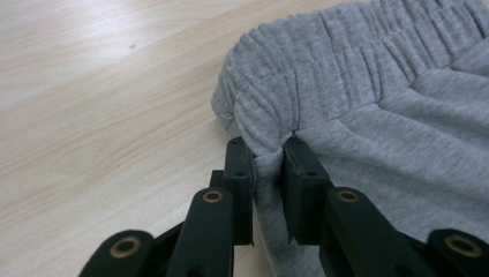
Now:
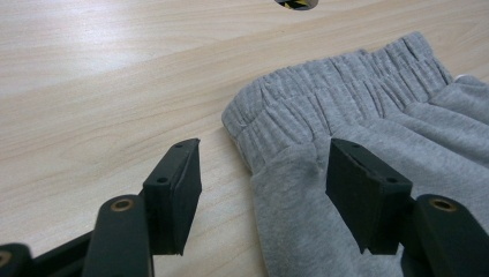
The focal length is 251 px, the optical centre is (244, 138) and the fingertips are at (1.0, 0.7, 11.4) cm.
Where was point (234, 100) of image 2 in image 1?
[217, 87]
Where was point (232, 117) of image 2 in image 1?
[219, 106]
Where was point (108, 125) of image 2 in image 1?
[93, 131]
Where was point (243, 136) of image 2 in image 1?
[233, 129]
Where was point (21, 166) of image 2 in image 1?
[12, 184]
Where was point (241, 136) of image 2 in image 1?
[232, 129]
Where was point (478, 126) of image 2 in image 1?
out of view
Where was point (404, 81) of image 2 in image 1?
[420, 38]
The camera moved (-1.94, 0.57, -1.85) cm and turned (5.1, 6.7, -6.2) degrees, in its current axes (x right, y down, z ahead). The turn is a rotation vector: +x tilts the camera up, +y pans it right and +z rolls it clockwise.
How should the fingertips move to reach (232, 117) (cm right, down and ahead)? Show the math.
In image 1: (219, 106)
Lens distortion: small
Corrected for the turn = (219, 106) rotated by (-5.1, -6.7, 6.2) degrees = (192, 124)
Parallax in x = 192 - 232 = -40 px
Pixels from centre = 192 - 244 = -52 px
Depth = (focal length · move right - pixels from centre · move ahead) / parallax = (251 · (-1.94) - (-52) · (-1.85)) / (-40) = (-486.94 - 96.2) / (-40) = -583.14 / (-40) = 14.6 cm
Right of the camera = (x - centre x) · depth / focal length = (232 - 244) · 14.6 / 251 = -0.7 cm
Down from the camera = (y - centre y) · depth / focal length = (117 - 138) · 14.6 / 251 = -1.2 cm
Offset = (right, down, depth) - fingertips = (-0.7, -1.2, 14.6) - (1.0, 0.7, 11.4) = (-1.7, -1.9, 3.2) cm
Is that point where the fingertips would close? no
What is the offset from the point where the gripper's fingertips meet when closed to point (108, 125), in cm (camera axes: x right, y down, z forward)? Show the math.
In image 1: (93, 131)
Lens distortion: small
Corrected for the turn = (93, 131) rotated by (-5.1, -6.7, 6.2) degrees = (51, 134)
Parallax in x = 51 - 108 = -57 px
Pixels from centre = 51 - 244 = -193 px
Depth = (focal length · move right - pixels from centre · move ahead) / parallax = (251 · (-1.94) - (-193) · (-1.85)) / (-57) = (-486.94 - 357.05) / (-57) = -843.99 / (-57) = 14.8 cm
Right of the camera = (x - centre x) · depth / focal length = (108 - 244) · 14.8 / 251 = -8.0 cm
Down from the camera = (y - centre y) · depth / focal length = (125 - 138) · 14.8 / 251 = -0.8 cm
Offset = (right, down, depth) - fingertips = (-8.0, -0.8, 14.8) - (1.0, 0.7, 11.4) = (-9.0, -1.5, 3.4) cm
Is that point where the fingertips would close? no
